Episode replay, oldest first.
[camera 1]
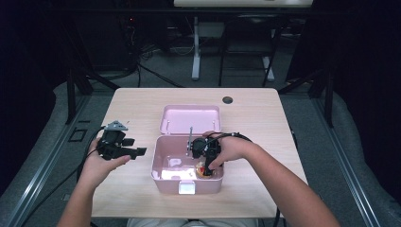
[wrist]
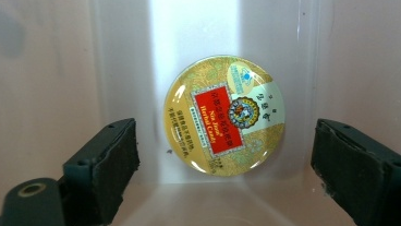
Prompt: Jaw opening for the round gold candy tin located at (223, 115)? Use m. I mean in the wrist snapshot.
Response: 0.068 metres

